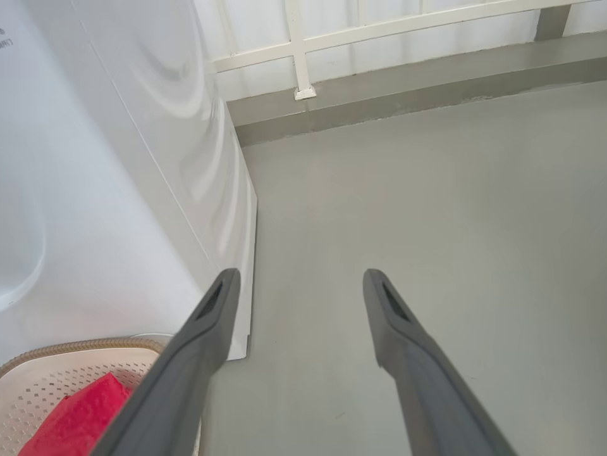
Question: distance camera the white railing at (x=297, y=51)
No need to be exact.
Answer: 42 in.

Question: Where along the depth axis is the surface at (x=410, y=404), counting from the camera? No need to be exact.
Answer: 3 in.

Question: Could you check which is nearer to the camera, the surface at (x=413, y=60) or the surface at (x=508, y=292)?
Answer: The surface at (x=508, y=292).

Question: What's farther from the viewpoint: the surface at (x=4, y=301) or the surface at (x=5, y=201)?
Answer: The surface at (x=4, y=301).

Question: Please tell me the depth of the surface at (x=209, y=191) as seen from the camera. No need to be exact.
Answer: 18 in.

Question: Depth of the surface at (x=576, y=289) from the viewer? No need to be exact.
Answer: 20 in.

